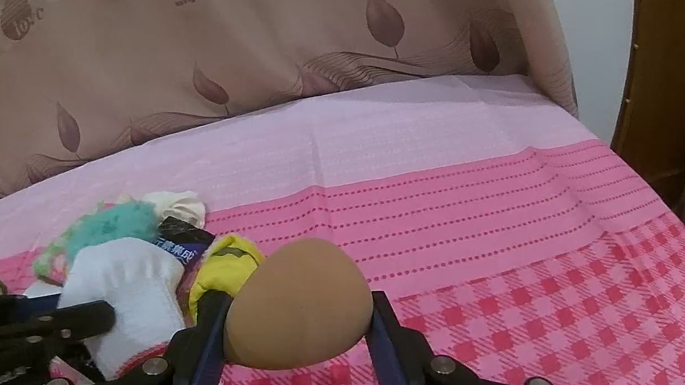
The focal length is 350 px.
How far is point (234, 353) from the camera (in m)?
0.098
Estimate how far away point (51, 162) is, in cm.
52.3
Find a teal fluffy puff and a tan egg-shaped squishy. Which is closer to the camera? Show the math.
Teal fluffy puff: pixel (131, 219), depth ~ 25.5 cm
Tan egg-shaped squishy: pixel (301, 310), depth ~ 9.8 cm
Depths: 9.8 < 25.5
Answer: tan egg-shaped squishy
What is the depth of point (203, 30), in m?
0.398
